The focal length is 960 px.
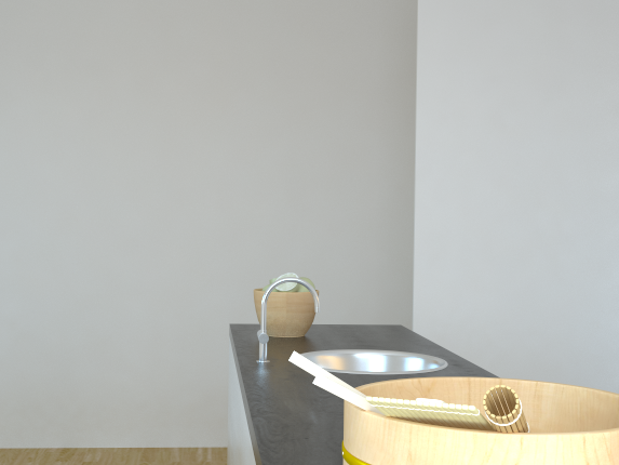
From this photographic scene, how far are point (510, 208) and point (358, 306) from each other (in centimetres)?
154

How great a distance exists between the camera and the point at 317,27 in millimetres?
5564

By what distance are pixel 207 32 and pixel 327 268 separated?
5.03 feet

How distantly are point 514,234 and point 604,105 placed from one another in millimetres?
715

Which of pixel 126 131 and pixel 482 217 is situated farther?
pixel 126 131

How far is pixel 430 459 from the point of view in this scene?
1.03m

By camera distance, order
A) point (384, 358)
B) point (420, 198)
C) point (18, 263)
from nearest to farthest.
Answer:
point (384, 358) < point (420, 198) < point (18, 263)

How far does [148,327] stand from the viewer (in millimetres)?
5478

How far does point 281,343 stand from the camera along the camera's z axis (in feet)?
9.17

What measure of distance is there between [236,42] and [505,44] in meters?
1.80

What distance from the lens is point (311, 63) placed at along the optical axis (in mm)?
5561

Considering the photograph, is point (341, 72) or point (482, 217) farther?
point (341, 72)

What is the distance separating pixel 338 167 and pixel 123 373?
1718 mm

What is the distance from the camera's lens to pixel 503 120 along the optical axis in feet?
14.1

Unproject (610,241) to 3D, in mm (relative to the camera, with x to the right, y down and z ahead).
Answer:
(1363, 41, 4358)

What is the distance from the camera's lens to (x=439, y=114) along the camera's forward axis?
168 inches

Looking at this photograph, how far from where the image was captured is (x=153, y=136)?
215 inches

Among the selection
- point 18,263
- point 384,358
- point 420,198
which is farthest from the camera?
point 18,263

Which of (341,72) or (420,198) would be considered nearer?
(420,198)

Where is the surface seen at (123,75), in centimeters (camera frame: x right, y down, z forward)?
(-107, -90, 544)

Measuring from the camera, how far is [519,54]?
14.1 ft

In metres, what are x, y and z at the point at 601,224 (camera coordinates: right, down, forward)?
(1.32, -0.04, 4.35)

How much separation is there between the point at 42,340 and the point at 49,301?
0.73ft
